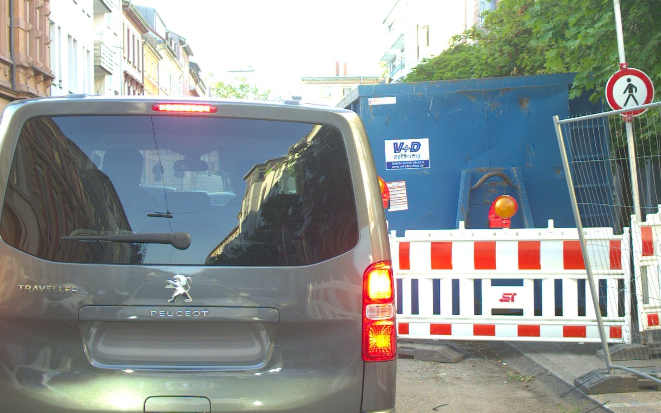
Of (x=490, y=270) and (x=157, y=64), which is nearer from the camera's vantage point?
(x=490, y=270)

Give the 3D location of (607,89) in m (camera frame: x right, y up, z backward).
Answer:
(2.76, 1.16, -12.21)

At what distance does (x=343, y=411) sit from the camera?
16.2 ft

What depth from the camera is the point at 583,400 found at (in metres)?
8.77

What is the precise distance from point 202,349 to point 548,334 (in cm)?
633

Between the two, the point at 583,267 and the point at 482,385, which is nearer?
the point at 482,385

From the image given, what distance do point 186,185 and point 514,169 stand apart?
7882 mm

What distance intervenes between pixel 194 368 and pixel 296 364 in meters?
0.40

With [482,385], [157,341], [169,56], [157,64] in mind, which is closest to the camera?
[157,341]

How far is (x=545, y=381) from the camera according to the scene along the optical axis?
10.2 metres

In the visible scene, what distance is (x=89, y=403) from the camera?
4779 millimetres

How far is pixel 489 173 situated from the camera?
12336mm

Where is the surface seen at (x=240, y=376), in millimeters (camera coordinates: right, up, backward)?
(-354, -667, -4839)

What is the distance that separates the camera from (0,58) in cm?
3115

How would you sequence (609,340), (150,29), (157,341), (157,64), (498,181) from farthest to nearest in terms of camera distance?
(157,64) > (150,29) > (498,181) > (609,340) > (157,341)

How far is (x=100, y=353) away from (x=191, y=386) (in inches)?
14.9

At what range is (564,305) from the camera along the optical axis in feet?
40.9

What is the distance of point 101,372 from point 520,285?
8183 mm

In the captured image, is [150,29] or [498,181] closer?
[498,181]

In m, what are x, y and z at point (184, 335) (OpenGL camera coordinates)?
(-0.57, -0.50, -4.83)

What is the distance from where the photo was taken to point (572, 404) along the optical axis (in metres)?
8.80

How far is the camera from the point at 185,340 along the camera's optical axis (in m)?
4.79

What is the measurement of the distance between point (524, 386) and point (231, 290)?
18.1 feet
